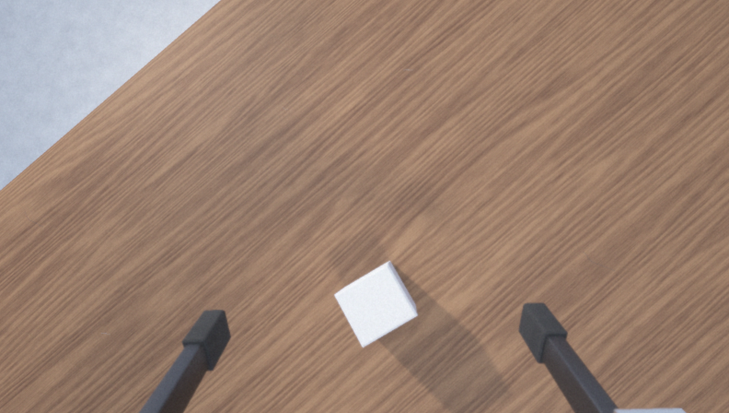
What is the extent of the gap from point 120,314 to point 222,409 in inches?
3.58

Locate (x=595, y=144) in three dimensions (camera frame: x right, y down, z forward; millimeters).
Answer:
(139, -37, 184)

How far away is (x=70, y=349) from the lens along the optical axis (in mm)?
210

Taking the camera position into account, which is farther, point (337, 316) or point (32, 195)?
point (32, 195)

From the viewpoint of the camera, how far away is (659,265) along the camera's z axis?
0.173 meters

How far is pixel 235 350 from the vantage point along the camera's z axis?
0.645 feet

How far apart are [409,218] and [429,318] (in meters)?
0.060

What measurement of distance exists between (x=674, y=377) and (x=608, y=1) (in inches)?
8.77

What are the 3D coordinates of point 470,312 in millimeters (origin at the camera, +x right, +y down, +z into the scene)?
(62, 62, 182)

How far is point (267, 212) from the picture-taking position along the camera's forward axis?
20.5 cm

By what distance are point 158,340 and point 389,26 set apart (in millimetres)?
253

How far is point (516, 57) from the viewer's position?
197mm

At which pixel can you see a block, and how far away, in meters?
(376, 303), 0.159 meters

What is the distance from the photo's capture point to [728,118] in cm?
17.7

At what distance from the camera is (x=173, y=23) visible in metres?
1.226

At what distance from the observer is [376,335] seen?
158 millimetres
